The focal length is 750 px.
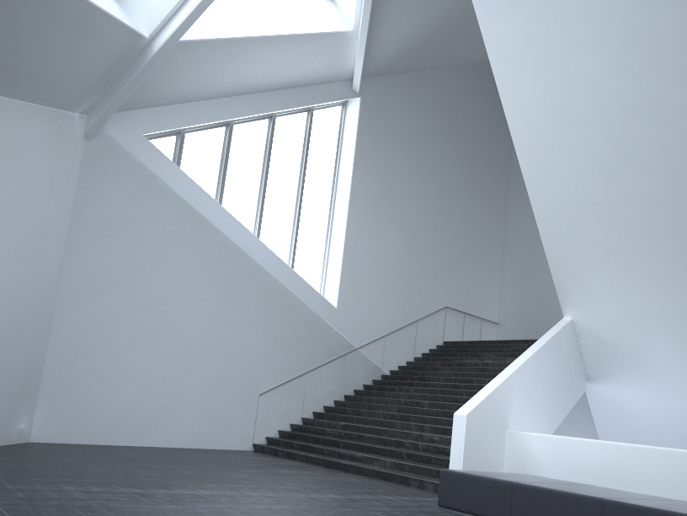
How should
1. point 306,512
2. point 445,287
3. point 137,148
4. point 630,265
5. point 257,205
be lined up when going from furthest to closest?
point 445,287, point 257,205, point 137,148, point 630,265, point 306,512

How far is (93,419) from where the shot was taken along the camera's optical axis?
1409 centimetres

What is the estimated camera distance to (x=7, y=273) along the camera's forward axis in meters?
11.5

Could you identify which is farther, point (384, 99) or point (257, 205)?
point (384, 99)

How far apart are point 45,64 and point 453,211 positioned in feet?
49.9

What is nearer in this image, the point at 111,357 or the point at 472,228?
the point at 111,357

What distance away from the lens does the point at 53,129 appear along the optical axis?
1268 centimetres

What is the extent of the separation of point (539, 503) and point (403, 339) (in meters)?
14.2

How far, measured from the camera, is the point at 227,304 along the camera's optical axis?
16.7 metres

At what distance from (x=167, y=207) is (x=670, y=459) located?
34.5 feet

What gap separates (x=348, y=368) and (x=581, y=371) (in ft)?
19.5

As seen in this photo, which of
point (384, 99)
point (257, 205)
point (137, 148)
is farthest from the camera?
point (384, 99)

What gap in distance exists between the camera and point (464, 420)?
11.6 meters

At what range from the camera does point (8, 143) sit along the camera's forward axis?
11.1 m

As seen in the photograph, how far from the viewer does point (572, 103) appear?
12247mm

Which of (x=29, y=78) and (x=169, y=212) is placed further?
(x=169, y=212)

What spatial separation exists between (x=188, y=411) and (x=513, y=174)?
15845 millimetres

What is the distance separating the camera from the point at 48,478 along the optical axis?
28.4ft

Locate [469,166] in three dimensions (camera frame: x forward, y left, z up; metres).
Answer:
(24.88, -4.21, 3.05)

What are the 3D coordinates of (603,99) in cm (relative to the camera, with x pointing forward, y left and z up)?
(1168, -409, 250)

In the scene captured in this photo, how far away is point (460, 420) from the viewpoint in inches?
457

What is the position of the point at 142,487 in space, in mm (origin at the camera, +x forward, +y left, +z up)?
(8684, 2324, -2660)

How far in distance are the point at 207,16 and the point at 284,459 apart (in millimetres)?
8897
